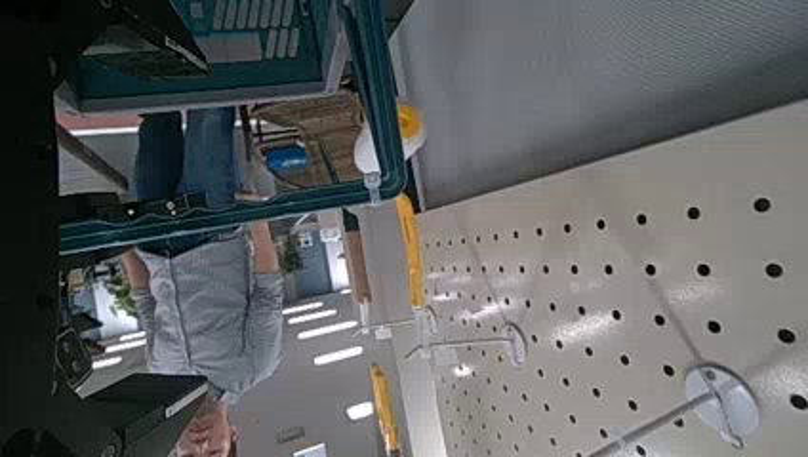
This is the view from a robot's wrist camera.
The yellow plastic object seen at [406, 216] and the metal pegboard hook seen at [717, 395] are 8.7 inches apart.
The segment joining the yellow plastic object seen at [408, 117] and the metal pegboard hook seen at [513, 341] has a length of 8.3 inches.
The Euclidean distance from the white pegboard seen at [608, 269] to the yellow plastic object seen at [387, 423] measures 13.0 inches.
